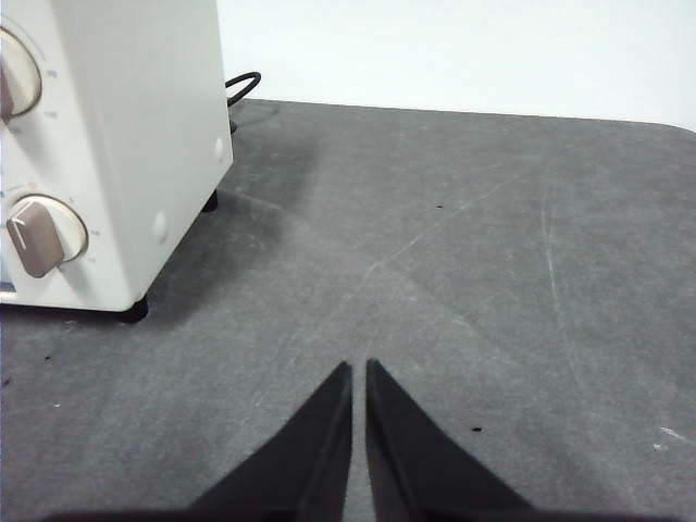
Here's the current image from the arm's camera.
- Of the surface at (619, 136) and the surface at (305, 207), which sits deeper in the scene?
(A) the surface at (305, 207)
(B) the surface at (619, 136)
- B
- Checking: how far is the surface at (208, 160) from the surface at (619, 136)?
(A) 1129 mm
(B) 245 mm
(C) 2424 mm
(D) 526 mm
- D
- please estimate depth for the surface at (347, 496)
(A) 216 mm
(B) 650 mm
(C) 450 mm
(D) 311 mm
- A
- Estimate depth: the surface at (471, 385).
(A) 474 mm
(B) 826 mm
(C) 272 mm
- C
